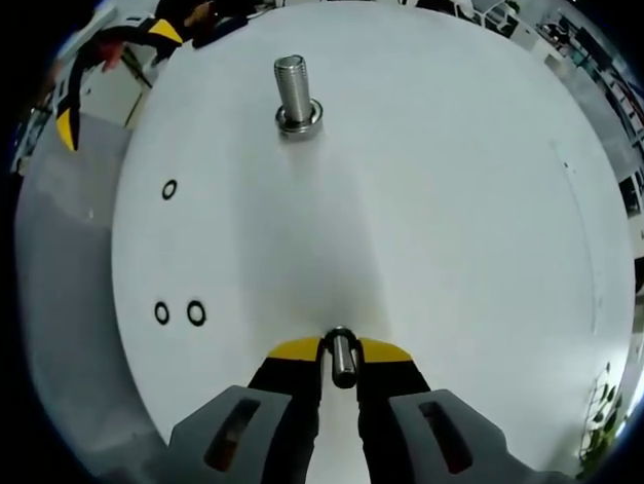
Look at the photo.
What's the spatial distance between the large steel bolt at x=294, y=91 and the spot at pixel x=167, y=298?
Options: 17.3 centimeters | 8.5 centimeters
-> 17.3 centimeters
How far is the large steel bolt at x=294, y=91 from where the picture was taken?
Options: 90.3 centimeters | 22.4 centimeters | 11.1 centimeters | 44.9 centimeters
-> 11.1 centimeters
Say how much deeper the spot at pixel x=402, y=110 sits than the spot at pixel x=489, y=360.
Options: 8.7 centimeters | 16.7 centimeters | 4.6 centimeters
-> 4.6 centimeters
Range to the spot at pixel x=451, y=199?
Options: 13.8 centimeters | 25.4 centimeters
-> 13.8 centimeters
How much distance separates the camera from the spot at pixel x=167, y=298?
Options: 13.6 centimeters | 8.9 centimeters
-> 13.6 centimeters
At what distance from the camera does the spot at pixel x=420, y=333 appear?
Options: 22.1 centimeters | 12.2 centimeters
-> 12.2 centimeters
